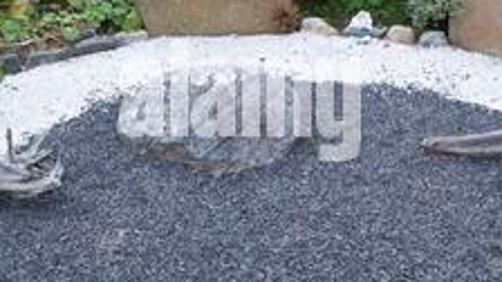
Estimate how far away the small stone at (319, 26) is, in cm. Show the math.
Edges: (300, 27), (339, 32)
Real size ≈ 25.1 cm
Size in pixels = √((339 - 300)² + (32 - 27)²) = 39 px
Focal length ≈ 1040 px
Distance from the camera = focal length × real size / size in pixels = 1040 × 25.1 / 39 = 669.3 cm
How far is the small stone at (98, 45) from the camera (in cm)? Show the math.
Edges: (73, 49), (118, 40)
Real size ≈ 27.8 cm
Size in pixels = √((118 - 73)² + (49 - 40)²) = 46 px
Distance from the camera = focal length × real size / size in pixels = 1040 × 27.8 / 46 = 628.5 cm
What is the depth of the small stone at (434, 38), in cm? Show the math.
Edges: (417, 40), (447, 37)
Real size ≈ 18.1 cm
Size in pixels = √((447 - 417)² + (40 - 37)²) = 30 px
Distance from the camera = focal length × real size / size in pixels = 1040 × 18.1 / 30 = 627.5 cm
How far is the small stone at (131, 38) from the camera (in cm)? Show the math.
Edges: (116, 41), (147, 32)
Real size ≈ 19.6 cm
Size in pixels = √((147 - 116)² + (41 - 32)²) = 32 px
Distance from the camera = focal length × real size / size in pixels = 1040 × 19.6 / 32 = 637.0 cm
